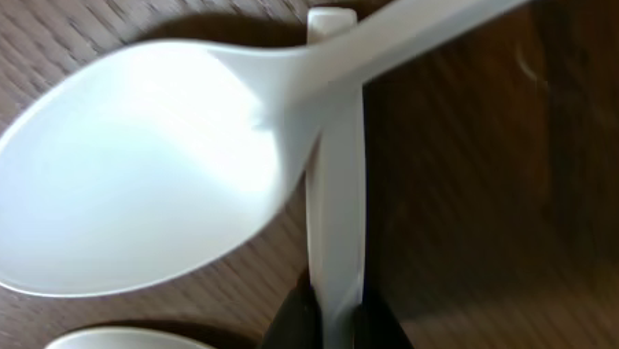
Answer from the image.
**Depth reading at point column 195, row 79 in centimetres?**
About 6.8 cm.

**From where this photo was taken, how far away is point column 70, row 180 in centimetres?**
8.2 cm or so.

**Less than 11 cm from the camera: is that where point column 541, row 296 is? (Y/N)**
Y.

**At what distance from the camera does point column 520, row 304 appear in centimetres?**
9.2 cm from the camera.

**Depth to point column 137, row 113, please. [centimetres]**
I'd estimate 7.3 cm.

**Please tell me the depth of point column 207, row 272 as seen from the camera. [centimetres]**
Maybe 9.9 cm.

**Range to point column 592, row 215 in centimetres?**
The depth is 7.9 cm.

